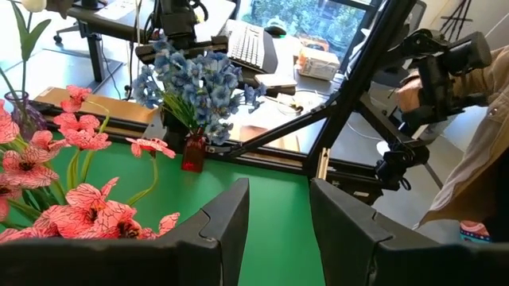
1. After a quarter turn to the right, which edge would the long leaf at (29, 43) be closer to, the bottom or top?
top
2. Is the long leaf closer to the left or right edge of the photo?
left
